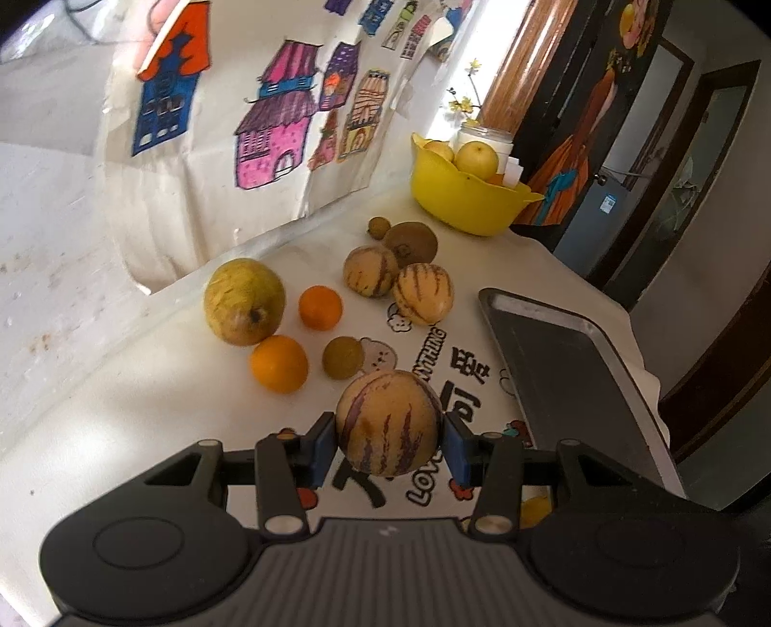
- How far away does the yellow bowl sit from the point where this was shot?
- 18.3 inches.
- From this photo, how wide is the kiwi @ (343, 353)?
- 1.1 inches.
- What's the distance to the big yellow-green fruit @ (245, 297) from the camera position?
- 7.4 inches.
